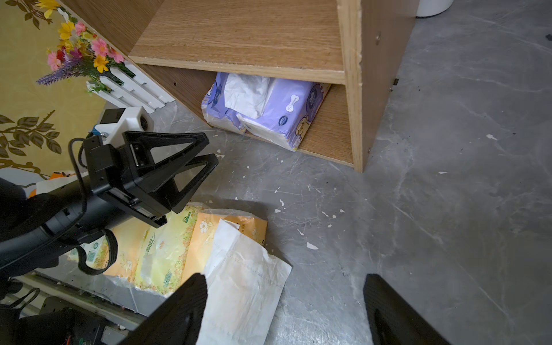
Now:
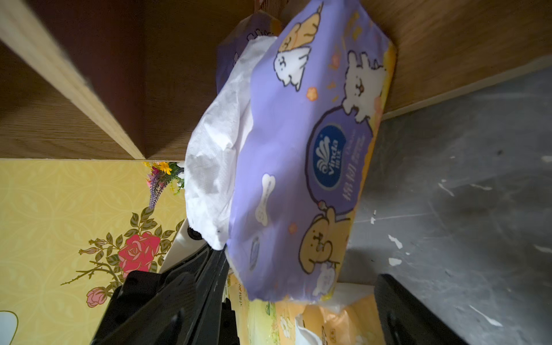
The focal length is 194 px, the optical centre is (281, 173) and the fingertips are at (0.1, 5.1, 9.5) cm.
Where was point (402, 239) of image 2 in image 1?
[285, 202]
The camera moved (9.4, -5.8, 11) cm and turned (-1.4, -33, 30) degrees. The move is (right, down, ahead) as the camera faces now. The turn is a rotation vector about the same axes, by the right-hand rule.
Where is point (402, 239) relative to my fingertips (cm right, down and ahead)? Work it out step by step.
Match in image 1: (285, 202)
Lens distortion: small
Without the rotation = (285, 202) rotated by (1.4, 33, -30) degrees = (424, 162)
Parallax in y = 162 − 239 = -77 px
Pixels from centre = 162 − 173 = -11 px
Depth = (focal length × move down − pixels from centre × move ahead) ÷ parallax = (194 × (-5.8) − (-11) × 11) ÷ (-77) = (-1125.2 − (-121)) ÷ (-77) = -1004.2 ÷ (-77) = 13.0 cm
Right of the camera ≈ 8.1 cm
Down from the camera ≈ 4.2 cm
From the fingertips = (right, down, depth) − fingertips = (8.1, 4.2, 13.0) − (0.1, 5.1, 9.5) = (8.0, -0.9, 3.5) cm
Between the fingers? no
